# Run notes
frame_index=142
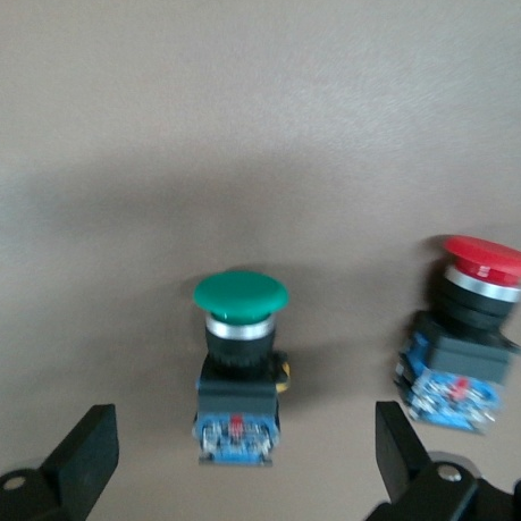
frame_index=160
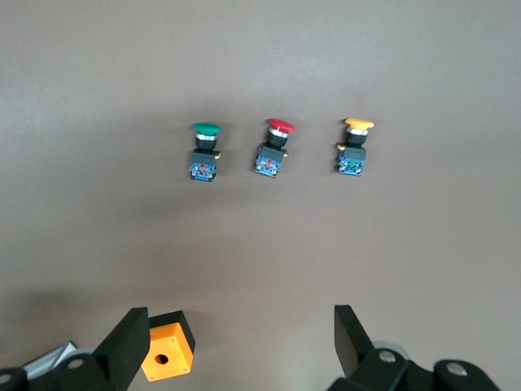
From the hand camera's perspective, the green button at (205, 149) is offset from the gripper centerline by 9.3 cm up.
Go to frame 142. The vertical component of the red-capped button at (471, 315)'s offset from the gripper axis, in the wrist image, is 3.3 cm up.
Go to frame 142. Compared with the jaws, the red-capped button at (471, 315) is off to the right.
